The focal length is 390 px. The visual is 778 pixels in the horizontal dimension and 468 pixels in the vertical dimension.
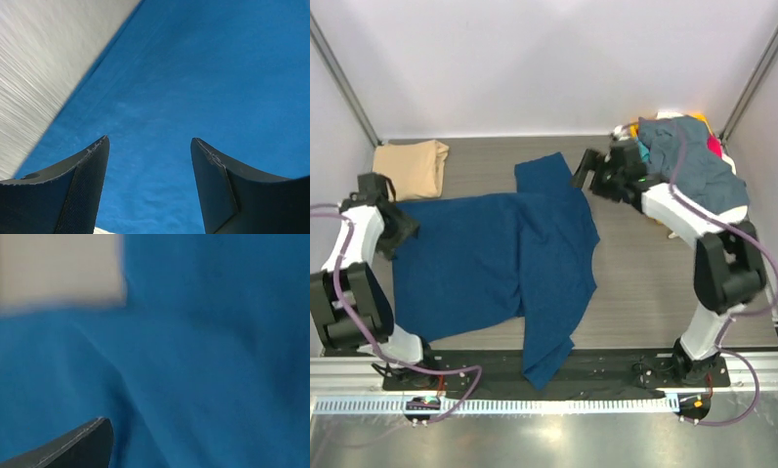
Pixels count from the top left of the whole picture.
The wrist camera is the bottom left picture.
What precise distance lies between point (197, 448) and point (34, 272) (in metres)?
0.29

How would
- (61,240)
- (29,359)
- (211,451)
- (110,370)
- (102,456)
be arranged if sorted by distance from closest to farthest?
1. (102,456)
2. (211,451)
3. (110,370)
4. (61,240)
5. (29,359)

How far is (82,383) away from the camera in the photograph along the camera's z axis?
418 millimetres

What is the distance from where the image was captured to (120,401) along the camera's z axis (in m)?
0.38

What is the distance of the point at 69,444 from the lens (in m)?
0.12

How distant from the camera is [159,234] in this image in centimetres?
35.0

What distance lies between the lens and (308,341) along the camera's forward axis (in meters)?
0.26

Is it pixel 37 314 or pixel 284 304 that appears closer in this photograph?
pixel 284 304

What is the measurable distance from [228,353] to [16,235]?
330 mm

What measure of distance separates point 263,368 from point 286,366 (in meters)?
0.02

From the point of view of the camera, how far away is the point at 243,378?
0.29 m

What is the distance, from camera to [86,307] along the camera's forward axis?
418mm

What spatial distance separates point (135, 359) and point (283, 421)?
15.2cm

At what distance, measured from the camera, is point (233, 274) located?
30.1cm

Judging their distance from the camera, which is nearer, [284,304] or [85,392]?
[284,304]

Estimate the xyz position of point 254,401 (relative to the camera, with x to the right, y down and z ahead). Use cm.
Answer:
(7.6, 3.8, 28.5)

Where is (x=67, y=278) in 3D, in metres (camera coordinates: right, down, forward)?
(-0.091, -0.076, 0.439)
